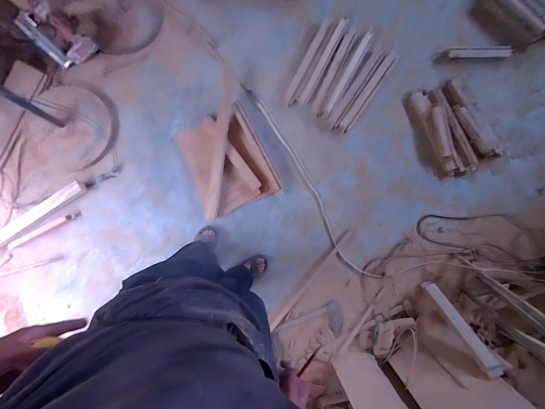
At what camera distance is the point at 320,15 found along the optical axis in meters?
1.30

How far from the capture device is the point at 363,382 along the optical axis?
3.602ft

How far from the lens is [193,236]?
4.209 feet

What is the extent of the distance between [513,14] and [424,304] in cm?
151.1

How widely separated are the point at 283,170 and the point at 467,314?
1266 mm

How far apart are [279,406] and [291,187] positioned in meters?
1.12

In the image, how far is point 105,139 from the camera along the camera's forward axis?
130.3 centimetres

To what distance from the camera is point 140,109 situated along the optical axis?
1350 mm

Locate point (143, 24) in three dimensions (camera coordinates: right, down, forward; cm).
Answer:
(-66.6, -92.4, 132.4)

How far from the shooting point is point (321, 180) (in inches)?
53.23

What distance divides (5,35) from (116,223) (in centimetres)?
118.1

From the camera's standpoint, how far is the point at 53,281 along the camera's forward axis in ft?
4.47

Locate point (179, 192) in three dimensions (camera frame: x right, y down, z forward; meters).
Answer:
(-0.481, -0.064, 1.328)

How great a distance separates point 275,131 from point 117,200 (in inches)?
35.59

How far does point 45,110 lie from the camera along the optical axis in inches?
49.04

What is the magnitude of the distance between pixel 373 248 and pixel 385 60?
0.99m

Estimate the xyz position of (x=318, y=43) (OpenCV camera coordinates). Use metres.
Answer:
(0.238, -0.835, 1.332)

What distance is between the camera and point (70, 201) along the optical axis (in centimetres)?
131.6
